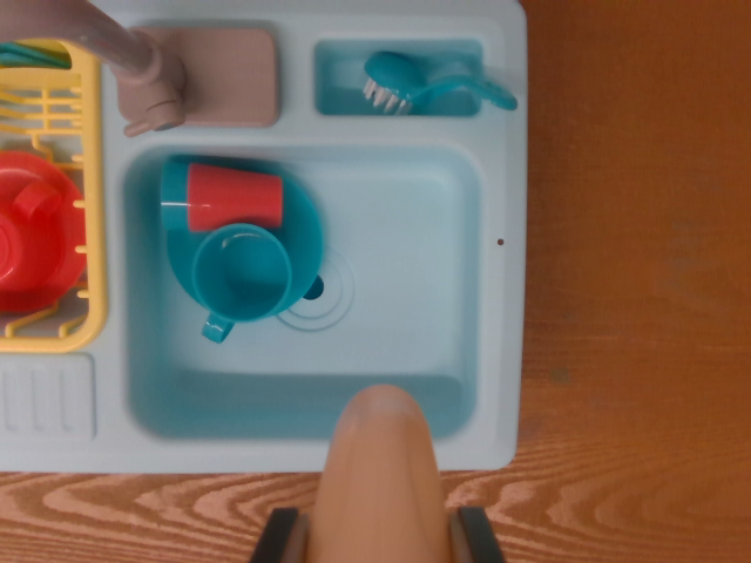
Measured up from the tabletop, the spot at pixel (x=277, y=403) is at 4.7 cm.
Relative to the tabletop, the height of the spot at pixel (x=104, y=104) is 9.6 cm.
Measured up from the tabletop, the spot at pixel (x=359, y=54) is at 7.0 cm.
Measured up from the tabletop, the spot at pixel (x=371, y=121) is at 9.4 cm.
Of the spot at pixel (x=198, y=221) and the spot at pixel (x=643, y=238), the spot at pixel (x=643, y=238) is lower.
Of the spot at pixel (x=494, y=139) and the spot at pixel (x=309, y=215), the spot at pixel (x=309, y=215) is lower.
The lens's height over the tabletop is 49.7 cm.
